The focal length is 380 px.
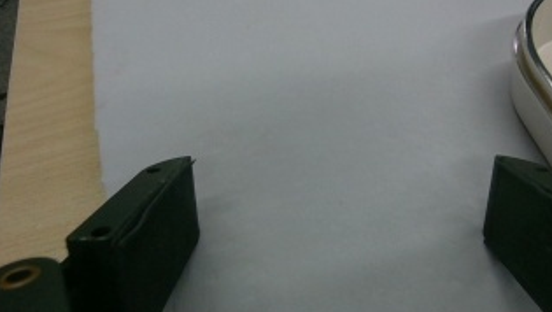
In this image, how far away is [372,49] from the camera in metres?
0.133

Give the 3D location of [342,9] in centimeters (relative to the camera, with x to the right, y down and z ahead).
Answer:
(2.6, -5.7, 14.5)

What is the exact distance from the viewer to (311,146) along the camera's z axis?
117 mm

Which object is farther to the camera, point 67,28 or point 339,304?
point 67,28

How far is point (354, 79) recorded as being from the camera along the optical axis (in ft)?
0.419

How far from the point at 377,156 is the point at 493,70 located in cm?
5.5

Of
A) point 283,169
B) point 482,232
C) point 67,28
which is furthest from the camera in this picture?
point 67,28

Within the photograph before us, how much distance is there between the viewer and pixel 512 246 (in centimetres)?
7.5

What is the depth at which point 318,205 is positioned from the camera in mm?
108

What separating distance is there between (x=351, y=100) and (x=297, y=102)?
1.8 centimetres

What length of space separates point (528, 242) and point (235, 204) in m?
0.073

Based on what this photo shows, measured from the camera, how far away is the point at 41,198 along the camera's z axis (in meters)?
0.132

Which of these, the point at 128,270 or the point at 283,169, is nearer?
the point at 128,270

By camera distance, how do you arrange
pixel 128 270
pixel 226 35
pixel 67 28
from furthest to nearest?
1. pixel 67 28
2. pixel 226 35
3. pixel 128 270

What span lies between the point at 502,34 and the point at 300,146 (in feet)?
0.291

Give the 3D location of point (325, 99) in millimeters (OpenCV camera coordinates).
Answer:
(16, -19, 125)

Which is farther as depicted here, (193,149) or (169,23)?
(169,23)

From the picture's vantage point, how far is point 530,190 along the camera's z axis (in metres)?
0.069

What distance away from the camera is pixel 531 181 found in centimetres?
7.0

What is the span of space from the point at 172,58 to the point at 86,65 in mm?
46

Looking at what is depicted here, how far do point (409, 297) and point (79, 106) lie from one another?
0.439 feet

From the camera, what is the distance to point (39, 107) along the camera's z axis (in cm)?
15.2

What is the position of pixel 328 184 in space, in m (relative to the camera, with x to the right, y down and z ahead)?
(0.016, 0.008, 0.110)
